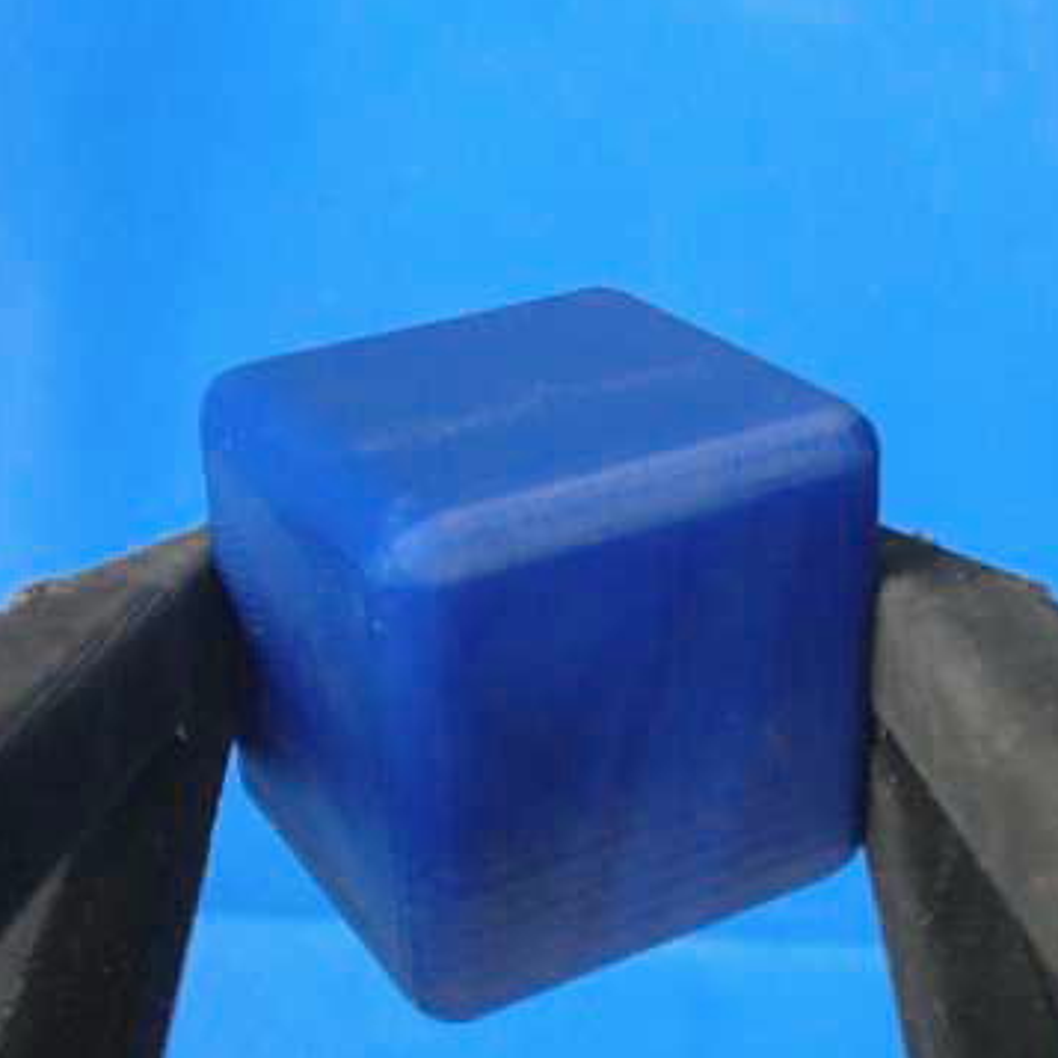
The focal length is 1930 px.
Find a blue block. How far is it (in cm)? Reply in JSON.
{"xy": [543, 546], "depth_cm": 12.3}
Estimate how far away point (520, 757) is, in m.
0.128
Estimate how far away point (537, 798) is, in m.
0.130
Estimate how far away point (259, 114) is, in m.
0.427
